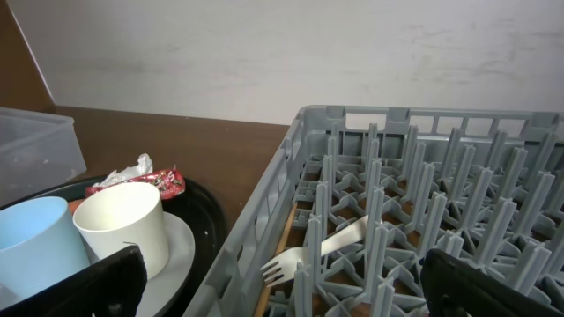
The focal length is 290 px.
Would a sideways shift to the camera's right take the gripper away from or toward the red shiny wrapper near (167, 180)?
Away from
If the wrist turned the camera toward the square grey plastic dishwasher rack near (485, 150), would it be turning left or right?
Right
